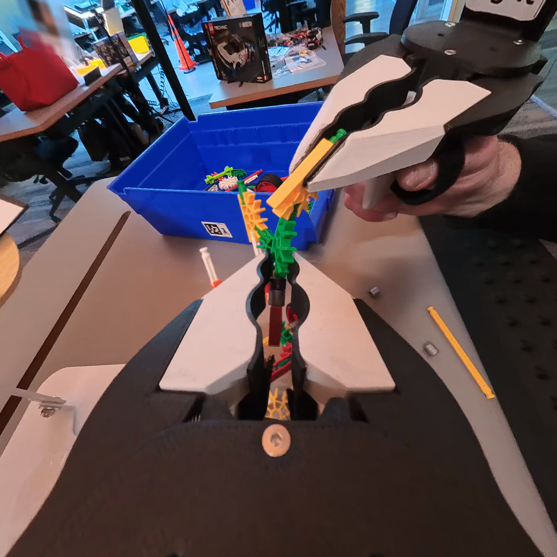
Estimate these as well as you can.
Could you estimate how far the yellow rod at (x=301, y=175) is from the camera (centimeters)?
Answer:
10.2 centimeters
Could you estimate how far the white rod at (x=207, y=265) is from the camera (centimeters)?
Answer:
26.2 centimeters
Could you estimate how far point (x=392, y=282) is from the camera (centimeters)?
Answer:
27.0 centimeters
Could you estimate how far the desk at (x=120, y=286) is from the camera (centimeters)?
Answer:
35.6 centimeters
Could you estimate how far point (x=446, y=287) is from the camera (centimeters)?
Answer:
25.4 centimeters
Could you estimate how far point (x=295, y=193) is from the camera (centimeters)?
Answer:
10.5 centimeters
